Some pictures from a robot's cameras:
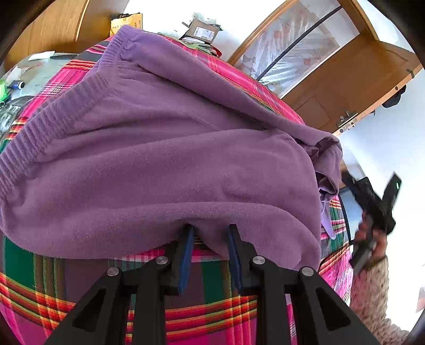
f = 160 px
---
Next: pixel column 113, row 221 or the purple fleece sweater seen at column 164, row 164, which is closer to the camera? pixel column 113, row 221
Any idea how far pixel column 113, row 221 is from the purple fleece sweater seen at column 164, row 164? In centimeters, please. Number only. 5.7
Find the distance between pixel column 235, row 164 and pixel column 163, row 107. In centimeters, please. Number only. 9.0
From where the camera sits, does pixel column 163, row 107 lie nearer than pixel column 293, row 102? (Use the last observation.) yep
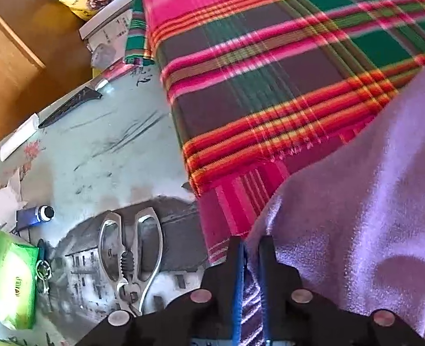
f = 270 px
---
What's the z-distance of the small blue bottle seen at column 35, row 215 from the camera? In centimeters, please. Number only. 32.8
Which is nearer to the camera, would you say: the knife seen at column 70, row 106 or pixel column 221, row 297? pixel column 221, row 297
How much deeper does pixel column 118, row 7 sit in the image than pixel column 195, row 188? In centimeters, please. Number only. 67.1
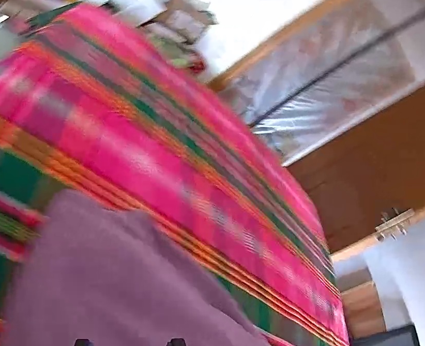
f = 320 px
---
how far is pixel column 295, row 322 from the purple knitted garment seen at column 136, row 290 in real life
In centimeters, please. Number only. 29.8
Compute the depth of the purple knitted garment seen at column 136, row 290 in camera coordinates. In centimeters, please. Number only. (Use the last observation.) 18.6
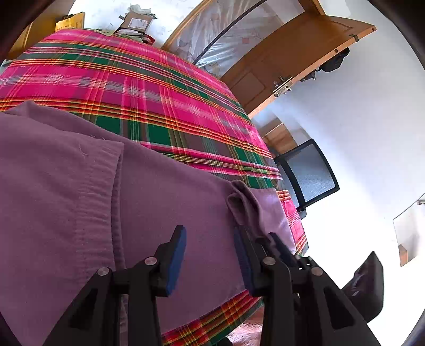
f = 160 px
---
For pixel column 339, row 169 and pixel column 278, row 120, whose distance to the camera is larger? pixel column 278, row 120
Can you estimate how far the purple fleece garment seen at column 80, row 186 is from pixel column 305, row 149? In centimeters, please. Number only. 127.1
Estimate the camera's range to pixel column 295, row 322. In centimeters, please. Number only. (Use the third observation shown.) 39.6
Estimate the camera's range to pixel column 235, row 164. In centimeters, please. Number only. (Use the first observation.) 15.2
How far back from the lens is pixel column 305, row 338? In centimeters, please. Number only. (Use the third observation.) 40.3
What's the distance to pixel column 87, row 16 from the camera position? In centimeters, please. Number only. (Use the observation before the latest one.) 44.2
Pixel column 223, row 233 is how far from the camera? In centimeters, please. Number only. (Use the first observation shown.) 12.0
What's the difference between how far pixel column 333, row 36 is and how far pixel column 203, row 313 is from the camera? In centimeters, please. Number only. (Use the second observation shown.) 9.3
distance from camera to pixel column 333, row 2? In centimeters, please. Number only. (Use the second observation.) 18.2
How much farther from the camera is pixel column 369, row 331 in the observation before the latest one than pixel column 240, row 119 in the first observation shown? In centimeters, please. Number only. 100.6
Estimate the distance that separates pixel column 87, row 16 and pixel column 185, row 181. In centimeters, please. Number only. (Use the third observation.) 32.4
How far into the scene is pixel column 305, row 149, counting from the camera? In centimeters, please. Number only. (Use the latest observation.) 104.1
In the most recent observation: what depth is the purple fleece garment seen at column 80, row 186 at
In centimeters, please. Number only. 9.2
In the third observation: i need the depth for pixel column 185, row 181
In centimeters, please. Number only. 34.9
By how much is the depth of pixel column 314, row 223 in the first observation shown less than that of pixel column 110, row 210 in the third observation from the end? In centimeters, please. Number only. 15.6
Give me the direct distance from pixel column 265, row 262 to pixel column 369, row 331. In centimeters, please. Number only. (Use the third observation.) 118.6
